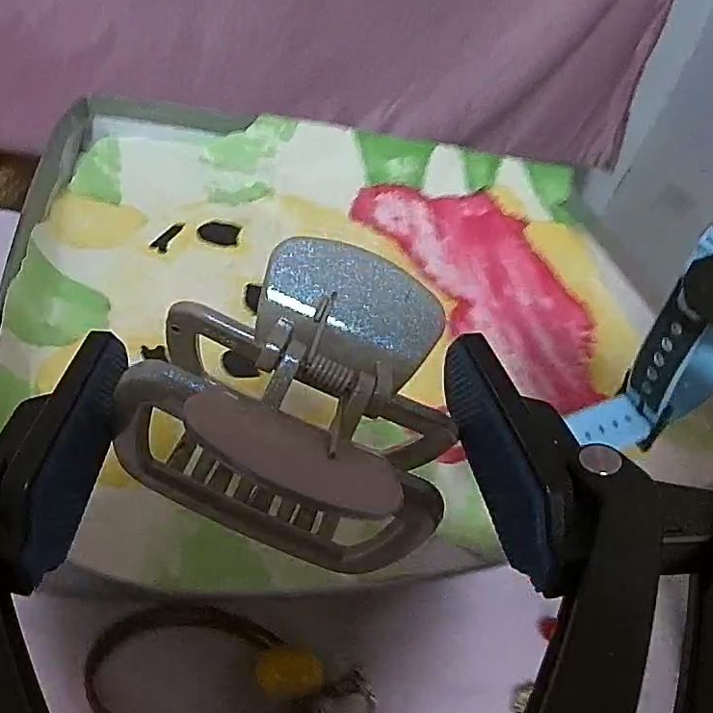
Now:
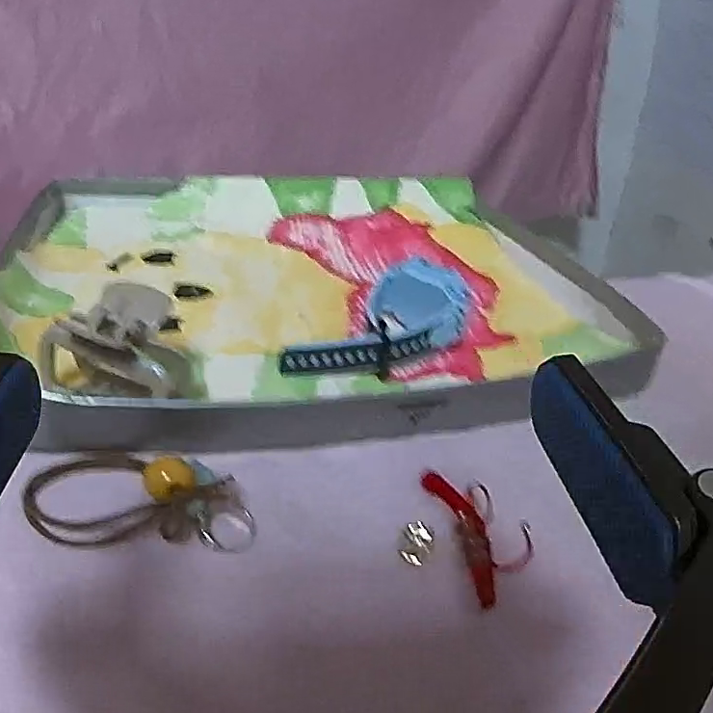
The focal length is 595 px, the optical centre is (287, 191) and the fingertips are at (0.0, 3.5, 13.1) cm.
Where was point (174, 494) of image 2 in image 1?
[302, 701]
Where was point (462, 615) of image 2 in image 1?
out of view
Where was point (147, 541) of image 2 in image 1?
out of view
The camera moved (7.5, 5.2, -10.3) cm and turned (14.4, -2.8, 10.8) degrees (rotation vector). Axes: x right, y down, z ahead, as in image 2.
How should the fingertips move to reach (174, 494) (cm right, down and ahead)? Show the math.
Same point in image 1: (302, 701)
Lens distortion: too large to triangulate
Depth by eye ≈ 18.3 cm
Right of the camera ≈ -3.9 cm
Down from the camera ≈ 10.4 cm
Offset = (right, down, depth) - fingertips = (-3.9, 10.4, 18.3) - (0.0, 3.5, 13.1) = (-3.9, 6.9, 5.2) cm
Between the fingers? no
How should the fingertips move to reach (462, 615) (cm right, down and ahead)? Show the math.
Same point in image 1: out of view, so can't triangulate
Depth by eye ≈ 15.6 cm
Right of the camera ≈ 5.9 cm
Down from the camera ≈ 14.2 cm
Offset = (right, down, depth) - fingertips = (5.9, 14.2, 15.6) - (0.0, 3.5, 13.1) = (5.9, 10.7, 2.5) cm
Between the fingers? no
